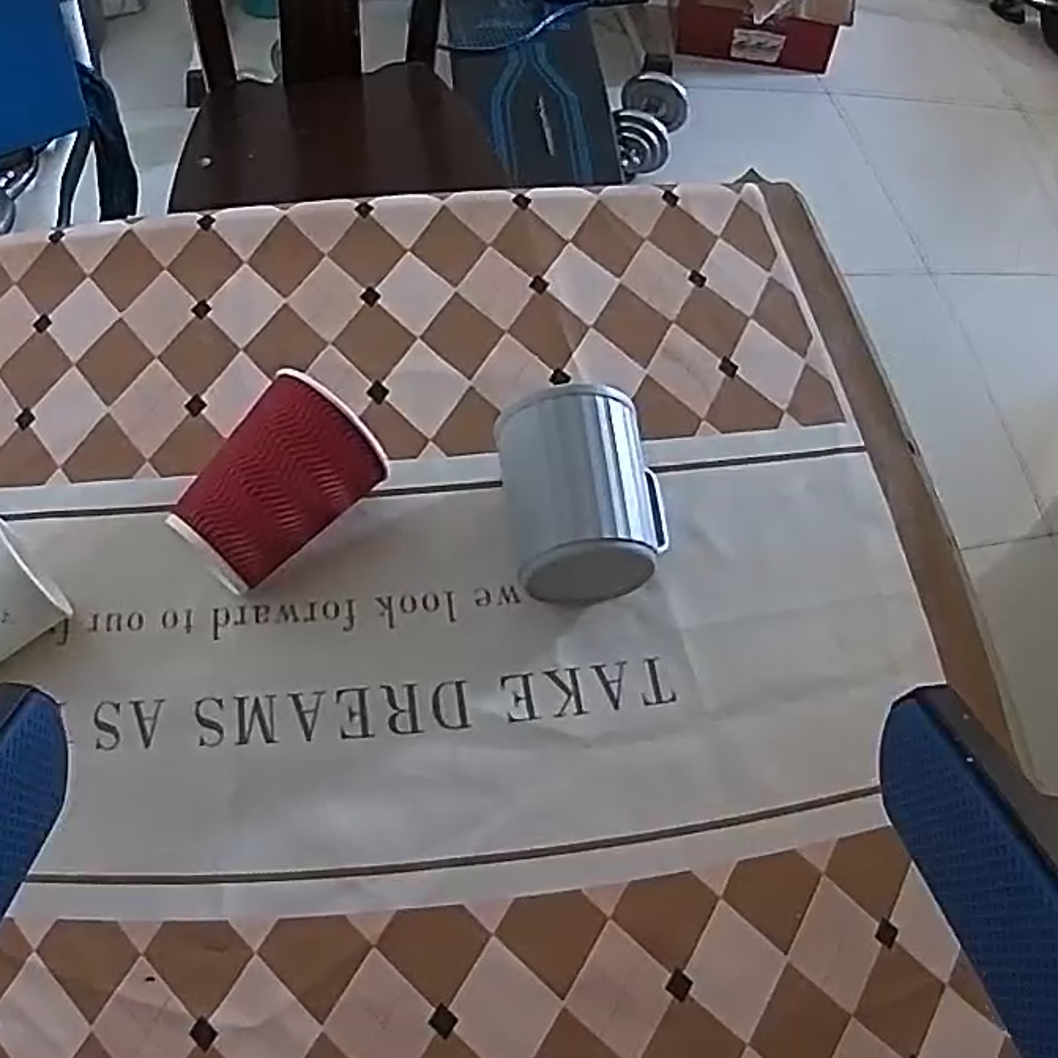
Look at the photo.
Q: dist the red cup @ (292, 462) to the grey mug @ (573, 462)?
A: 6.1 inches.
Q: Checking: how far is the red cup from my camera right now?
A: 20.8 inches.
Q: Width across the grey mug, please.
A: 3.3 inches.
